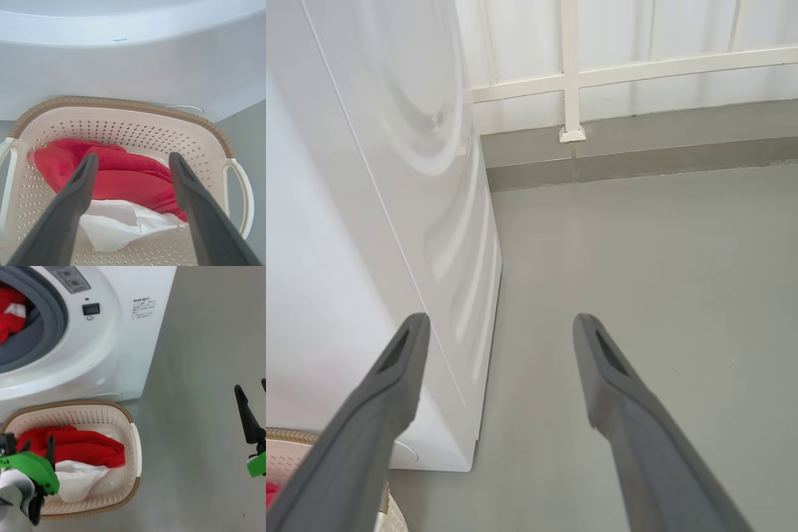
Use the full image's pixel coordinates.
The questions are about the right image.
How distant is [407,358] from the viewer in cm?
8.4

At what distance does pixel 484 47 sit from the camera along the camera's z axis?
1062mm

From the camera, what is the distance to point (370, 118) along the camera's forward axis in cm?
24.2

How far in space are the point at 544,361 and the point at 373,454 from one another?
0.553 meters

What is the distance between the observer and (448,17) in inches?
18.55

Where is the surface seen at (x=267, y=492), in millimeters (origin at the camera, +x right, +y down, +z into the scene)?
(-335, 287, 395)

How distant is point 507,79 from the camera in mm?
1118

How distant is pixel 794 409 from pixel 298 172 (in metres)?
0.623

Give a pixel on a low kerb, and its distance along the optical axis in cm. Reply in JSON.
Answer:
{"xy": [628, 146], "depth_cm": 105.3}

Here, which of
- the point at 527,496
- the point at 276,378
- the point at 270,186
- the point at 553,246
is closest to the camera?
the point at 270,186

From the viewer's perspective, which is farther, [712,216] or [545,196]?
[545,196]

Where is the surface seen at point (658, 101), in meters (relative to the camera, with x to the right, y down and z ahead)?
(0.385, -0.506, 1.206)

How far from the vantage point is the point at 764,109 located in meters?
1.151

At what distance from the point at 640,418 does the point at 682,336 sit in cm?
59.5

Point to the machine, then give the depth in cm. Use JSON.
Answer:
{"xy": [313, 221], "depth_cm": 19.9}

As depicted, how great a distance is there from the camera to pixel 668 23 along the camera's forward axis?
1.043 metres

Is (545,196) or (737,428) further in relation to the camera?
(545,196)

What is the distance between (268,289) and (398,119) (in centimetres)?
16.5

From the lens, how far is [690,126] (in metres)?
1.106
